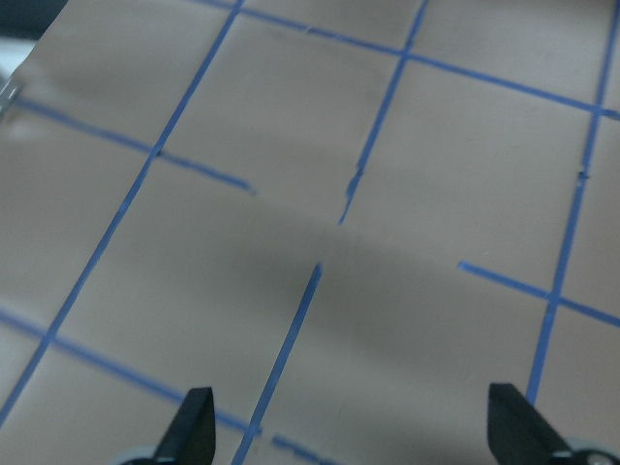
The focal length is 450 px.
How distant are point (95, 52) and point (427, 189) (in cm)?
45.3

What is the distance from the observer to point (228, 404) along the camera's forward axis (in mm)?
441

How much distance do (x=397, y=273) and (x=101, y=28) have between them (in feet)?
1.622

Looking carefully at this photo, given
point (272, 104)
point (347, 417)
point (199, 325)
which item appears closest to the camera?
point (347, 417)

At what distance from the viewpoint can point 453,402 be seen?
0.437m

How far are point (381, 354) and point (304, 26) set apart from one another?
416mm

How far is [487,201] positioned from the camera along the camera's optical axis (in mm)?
498

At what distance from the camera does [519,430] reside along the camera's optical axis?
4.84 inches

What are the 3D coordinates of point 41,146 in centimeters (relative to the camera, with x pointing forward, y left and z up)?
(53.4, 32.6, 10.2)

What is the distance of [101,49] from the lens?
57.5 cm

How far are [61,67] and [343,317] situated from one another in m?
0.473

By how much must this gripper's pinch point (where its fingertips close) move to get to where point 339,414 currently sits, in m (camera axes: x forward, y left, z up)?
(0.275, -0.013, -0.119)

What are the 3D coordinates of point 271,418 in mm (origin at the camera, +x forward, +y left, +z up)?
(436, 41, -181)

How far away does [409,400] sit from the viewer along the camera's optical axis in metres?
0.438

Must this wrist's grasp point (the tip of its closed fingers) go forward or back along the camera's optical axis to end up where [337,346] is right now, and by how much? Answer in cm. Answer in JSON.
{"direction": "forward", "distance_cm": 29.5}

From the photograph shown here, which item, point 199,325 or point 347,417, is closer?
point 347,417

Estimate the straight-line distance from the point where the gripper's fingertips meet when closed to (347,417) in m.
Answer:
0.301

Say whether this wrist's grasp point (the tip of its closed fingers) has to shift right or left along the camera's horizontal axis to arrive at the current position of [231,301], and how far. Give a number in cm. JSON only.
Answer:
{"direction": "left", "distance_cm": 9.9}

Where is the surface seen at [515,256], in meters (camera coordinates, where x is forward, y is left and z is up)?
(0.479, -0.216, -0.026)

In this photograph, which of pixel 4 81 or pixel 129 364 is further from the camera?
pixel 4 81

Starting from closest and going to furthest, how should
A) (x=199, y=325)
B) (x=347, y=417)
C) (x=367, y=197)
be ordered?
1. (x=347, y=417)
2. (x=199, y=325)
3. (x=367, y=197)

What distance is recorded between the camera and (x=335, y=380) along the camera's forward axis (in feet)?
1.461

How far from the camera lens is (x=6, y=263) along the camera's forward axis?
490mm

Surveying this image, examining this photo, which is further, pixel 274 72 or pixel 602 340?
pixel 274 72

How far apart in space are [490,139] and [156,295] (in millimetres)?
415

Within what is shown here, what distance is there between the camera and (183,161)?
20.59 inches

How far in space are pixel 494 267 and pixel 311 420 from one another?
0.246 m
